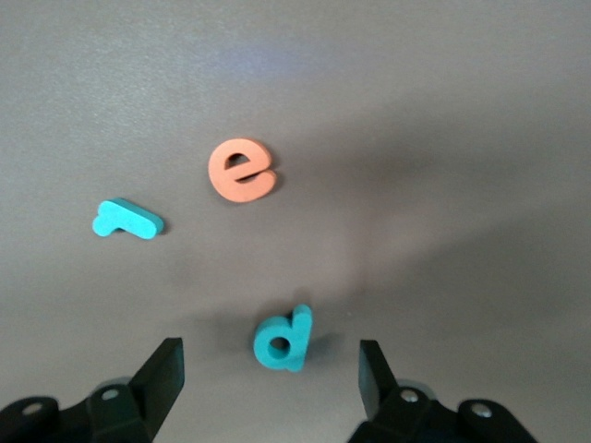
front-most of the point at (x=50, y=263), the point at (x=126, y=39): the point at (x=126, y=39)
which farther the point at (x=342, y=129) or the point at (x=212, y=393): the point at (x=212, y=393)
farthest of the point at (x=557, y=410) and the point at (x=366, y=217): the point at (x=557, y=410)
